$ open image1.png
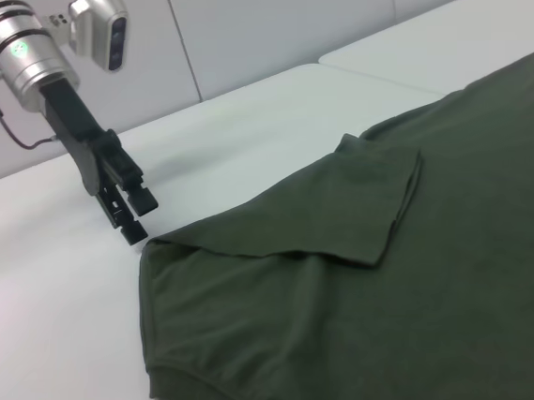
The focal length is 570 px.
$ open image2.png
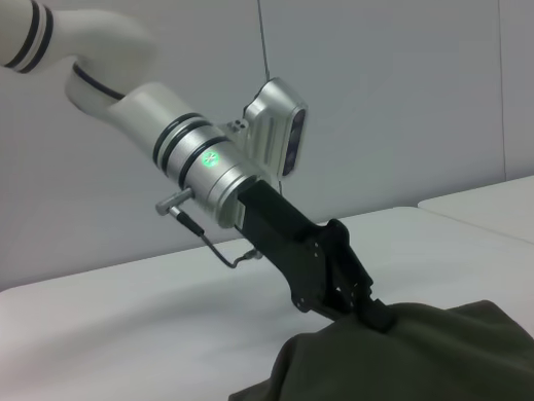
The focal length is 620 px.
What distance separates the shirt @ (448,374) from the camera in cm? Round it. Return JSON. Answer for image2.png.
{"value_cm": 41}
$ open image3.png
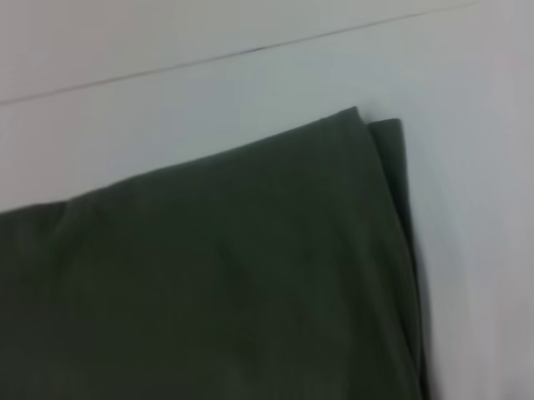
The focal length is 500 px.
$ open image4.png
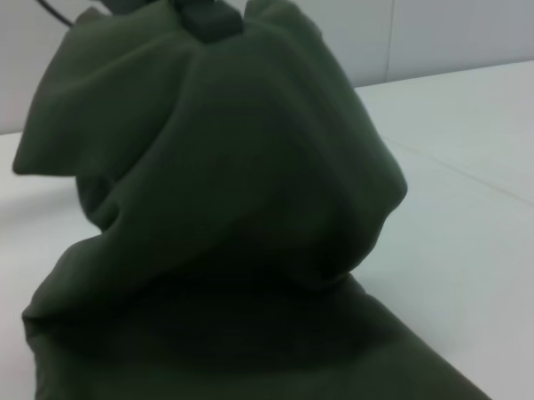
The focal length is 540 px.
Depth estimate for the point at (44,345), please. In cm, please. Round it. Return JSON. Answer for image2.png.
{"value_cm": 60}
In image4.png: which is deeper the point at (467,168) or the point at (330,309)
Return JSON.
{"value": "point at (467,168)"}
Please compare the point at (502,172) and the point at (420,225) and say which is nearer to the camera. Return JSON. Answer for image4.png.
{"value": "point at (420,225)"}
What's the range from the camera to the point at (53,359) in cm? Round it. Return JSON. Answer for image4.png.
{"value_cm": 32}
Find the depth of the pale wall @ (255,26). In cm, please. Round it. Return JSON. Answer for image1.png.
{"value_cm": 92}
